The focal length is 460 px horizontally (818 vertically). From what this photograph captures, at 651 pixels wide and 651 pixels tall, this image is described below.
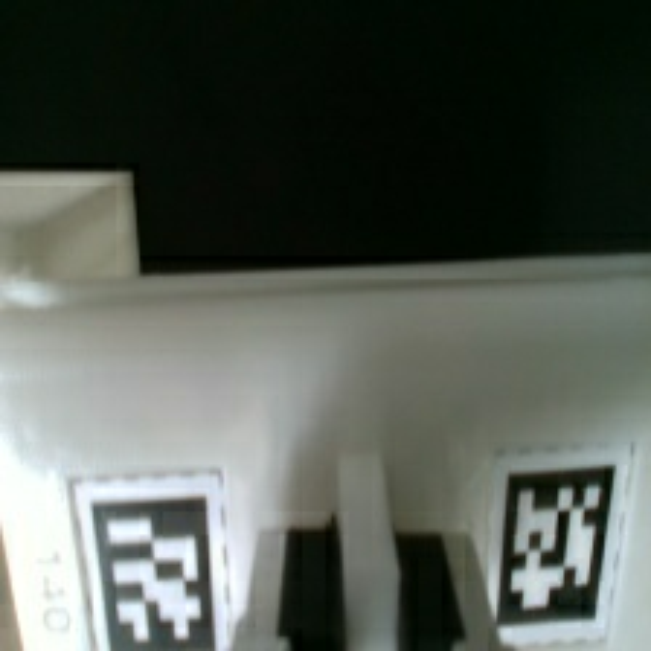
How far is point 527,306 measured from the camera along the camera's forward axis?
7.7cm

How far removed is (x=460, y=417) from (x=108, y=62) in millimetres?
106

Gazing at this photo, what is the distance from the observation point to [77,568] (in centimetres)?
8.3

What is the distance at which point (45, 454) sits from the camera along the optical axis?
7.9cm

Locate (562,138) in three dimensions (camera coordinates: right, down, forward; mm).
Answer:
(62, -28, 124)

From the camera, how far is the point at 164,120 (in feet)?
0.416

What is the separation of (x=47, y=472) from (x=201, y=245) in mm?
60

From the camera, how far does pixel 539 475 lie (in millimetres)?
83

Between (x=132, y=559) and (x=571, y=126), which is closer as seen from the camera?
(x=132, y=559)

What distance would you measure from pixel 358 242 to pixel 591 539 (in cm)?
7.0

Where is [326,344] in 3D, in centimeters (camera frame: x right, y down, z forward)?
(-0.1, 0.2, 7.7)

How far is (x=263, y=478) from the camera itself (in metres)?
0.081

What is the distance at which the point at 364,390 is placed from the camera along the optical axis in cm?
7.9

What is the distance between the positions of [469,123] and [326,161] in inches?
1.53

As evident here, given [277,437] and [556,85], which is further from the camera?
[556,85]

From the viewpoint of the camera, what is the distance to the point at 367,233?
130 mm

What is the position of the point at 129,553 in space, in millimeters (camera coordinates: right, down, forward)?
(-36, 24, 83)

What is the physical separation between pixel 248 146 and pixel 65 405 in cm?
6.5

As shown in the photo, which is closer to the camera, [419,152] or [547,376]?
[547,376]

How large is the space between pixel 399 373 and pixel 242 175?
6.8cm

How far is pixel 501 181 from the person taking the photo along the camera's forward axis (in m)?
0.126
